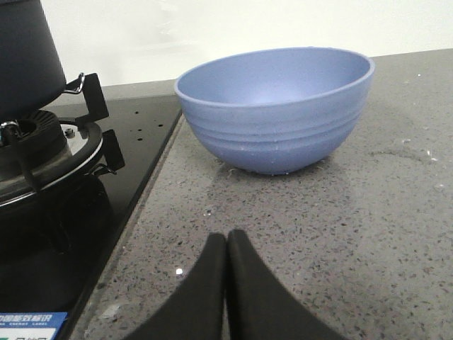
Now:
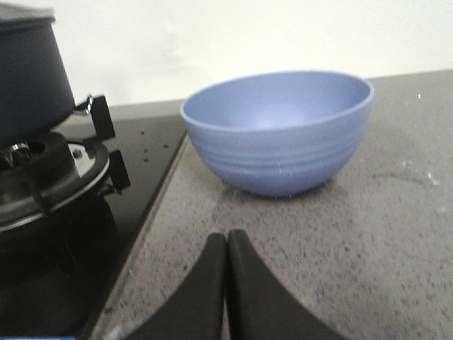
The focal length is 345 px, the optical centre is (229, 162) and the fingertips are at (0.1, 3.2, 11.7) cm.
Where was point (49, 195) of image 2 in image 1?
[41, 174]
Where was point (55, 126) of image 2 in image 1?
[46, 105]
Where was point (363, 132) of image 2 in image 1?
[362, 110]
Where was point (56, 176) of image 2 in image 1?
[47, 155]
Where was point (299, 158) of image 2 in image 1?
[297, 134]
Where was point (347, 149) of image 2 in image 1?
[346, 125]
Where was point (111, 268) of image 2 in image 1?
[104, 245]
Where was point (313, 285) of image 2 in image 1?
[309, 260]
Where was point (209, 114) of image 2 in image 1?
[205, 91]
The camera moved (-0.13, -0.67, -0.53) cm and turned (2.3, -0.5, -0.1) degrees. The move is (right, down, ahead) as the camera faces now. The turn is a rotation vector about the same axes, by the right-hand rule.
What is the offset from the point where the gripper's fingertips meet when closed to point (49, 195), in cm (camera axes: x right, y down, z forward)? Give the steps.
Match in image 1: (41, 174)
Lens distortion: small
With the camera's turn undone = (41, 174) rotated by (-2.3, 0.5, 0.1) degrees = (44, 187)
Parallax in y = 187 − 195 = -8 px, too small to triangulate
Depth by eye ≈ 29.9 cm
Right of the camera ≈ -15.4 cm
Down from the camera ≈ 2.8 cm
Offset = (right, down, depth) − fingertips = (-15.4, 2.8, 29.9) − (0.1, 3.2, 11.7) = (-15.5, -0.4, 18.2) cm
Between the fingers? no
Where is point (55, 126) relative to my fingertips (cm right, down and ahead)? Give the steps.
Match in image 1: (46, 105)
Lens distortion: small
With the camera's turn undone = (46, 105) rotated by (-2.3, 0.5, 0.1) degrees = (51, 119)
Parallax in y = 119 − 126 = -7 px, too small to triangulate
Depth by eye ≈ 29.7 cm
Right of the camera ≈ -14.8 cm
Down from the camera ≈ -3.1 cm
Offset = (right, down, depth) − fingertips = (-14.8, -3.1, 29.7) − (0.1, 3.2, 11.7) = (-14.9, -6.3, 18.0) cm
Between the fingers? no
